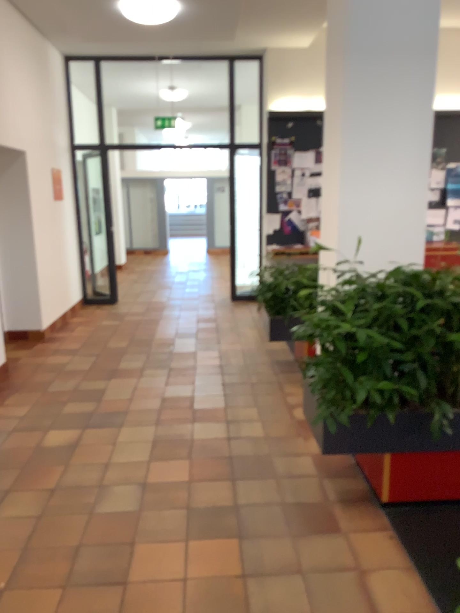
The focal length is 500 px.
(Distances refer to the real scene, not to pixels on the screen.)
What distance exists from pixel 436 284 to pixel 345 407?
2.47ft

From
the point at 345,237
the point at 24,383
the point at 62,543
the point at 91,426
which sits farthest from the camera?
the point at 24,383

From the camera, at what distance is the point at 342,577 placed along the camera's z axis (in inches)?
84.1

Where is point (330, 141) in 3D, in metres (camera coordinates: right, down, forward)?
(0.66, -1.03, 3.24)

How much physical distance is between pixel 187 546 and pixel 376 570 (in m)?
0.85

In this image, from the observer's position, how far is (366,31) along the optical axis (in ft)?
10.1

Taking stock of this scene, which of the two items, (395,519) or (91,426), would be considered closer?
(395,519)

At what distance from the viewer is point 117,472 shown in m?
2.97

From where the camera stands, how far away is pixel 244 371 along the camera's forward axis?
4531 millimetres

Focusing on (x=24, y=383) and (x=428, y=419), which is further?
(x=24, y=383)

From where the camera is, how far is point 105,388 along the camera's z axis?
4.23m

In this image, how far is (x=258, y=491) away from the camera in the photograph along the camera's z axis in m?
2.76

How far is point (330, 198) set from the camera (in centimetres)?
329

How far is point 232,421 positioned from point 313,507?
1.10 m

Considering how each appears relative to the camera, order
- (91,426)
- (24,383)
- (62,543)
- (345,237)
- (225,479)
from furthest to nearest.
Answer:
(24,383) > (91,426) > (345,237) > (225,479) > (62,543)

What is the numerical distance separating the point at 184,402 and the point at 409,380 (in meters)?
1.96

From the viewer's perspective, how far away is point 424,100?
315 cm

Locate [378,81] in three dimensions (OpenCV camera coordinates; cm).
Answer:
(94, -137, 314)

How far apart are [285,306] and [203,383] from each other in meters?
0.99

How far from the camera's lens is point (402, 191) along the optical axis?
328 centimetres

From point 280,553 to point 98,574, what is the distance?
810 mm

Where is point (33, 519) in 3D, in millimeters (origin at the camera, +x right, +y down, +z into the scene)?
(-993, 1117, 2541)
